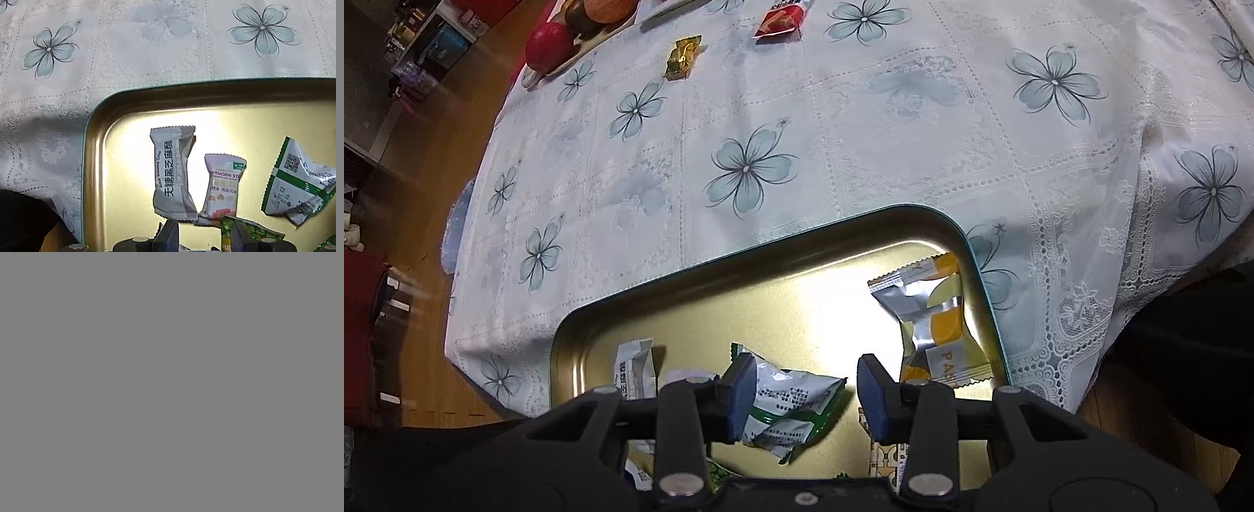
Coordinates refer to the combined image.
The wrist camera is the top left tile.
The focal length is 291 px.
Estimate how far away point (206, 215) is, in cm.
23.0
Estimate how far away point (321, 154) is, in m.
0.256
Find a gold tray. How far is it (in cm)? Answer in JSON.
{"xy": [243, 99], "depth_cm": 26.5}
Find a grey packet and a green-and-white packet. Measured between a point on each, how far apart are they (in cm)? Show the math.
Grey packet: at (171, 173), depth: about 23.0 cm
Green-and-white packet: at (302, 182), depth: about 21.9 cm
Difference in the image plane: about 10.3 cm
Depth difference = 23.0 - 21.9 = 1.1 cm
Total distance = sqrt(difference in the image plane^2 + depth difference^2) = sqrt(10.3^2 + 1.1^2) = 10.4 cm
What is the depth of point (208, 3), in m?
0.306
